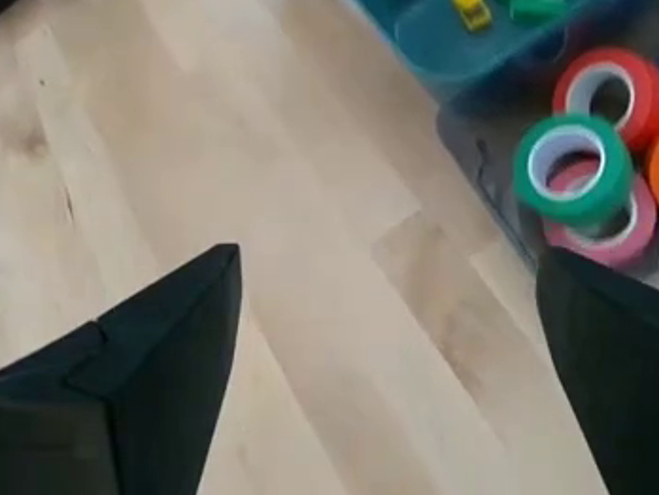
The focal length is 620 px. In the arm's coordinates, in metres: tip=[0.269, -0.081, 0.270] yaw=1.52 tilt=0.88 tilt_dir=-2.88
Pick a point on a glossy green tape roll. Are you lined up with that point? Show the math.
Glossy green tape roll: at (569, 135)
Where the gripper would land if lowered vertically: (531, 409)
Error right in the image ≈ 0.043 m
Error up in the image ≈ 0.140 m
Image right, in the arm's axes = (cos(yaw), sin(yaw)) = (cos(1.52), sin(1.52)) = (0.051, 0.999)
Image up, in the arm's axes = (-sin(yaw), cos(yaw)) = (-0.999, 0.051)
Move = error right × image right + error up × image up = 0.043 × (0.051, 0.999) + 0.140 × (-0.999, 0.051) = (-0.138, 0.050) m
New position = tip + move = (0.269, -0.081) + (-0.138, 0.050) = (0.131, -0.031) m
Length of the move = √((-0.138)² + 0.050²) = 0.147 m
Lined up (within 0.02 m)? 0.147 ≥ 0.02, so no
